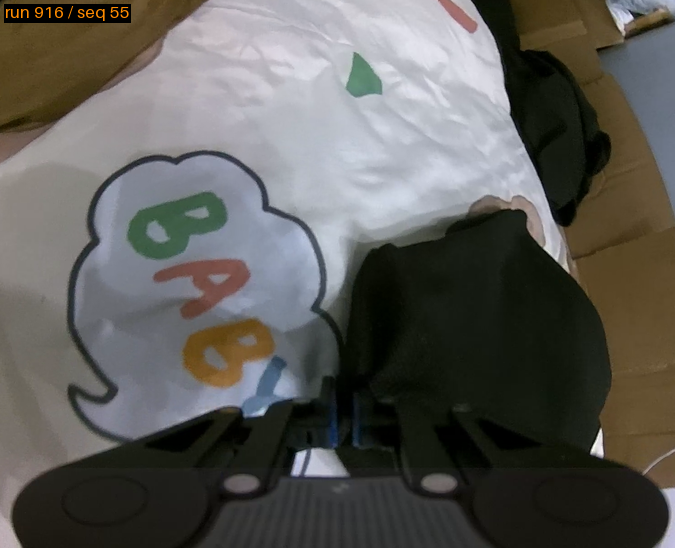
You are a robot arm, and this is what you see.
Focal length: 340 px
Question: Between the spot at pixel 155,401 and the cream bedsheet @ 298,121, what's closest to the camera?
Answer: The spot at pixel 155,401

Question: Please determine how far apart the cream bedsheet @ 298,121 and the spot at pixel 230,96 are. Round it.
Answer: 0.05 m

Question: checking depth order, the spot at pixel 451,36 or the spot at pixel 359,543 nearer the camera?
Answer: The spot at pixel 359,543

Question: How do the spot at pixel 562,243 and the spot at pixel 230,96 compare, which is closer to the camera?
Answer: The spot at pixel 230,96

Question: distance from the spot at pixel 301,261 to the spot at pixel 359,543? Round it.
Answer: 0.15 m

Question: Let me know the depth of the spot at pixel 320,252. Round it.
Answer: 0.18 m

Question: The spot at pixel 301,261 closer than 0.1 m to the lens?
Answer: No

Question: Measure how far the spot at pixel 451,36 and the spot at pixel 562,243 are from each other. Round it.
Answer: 0.31 m

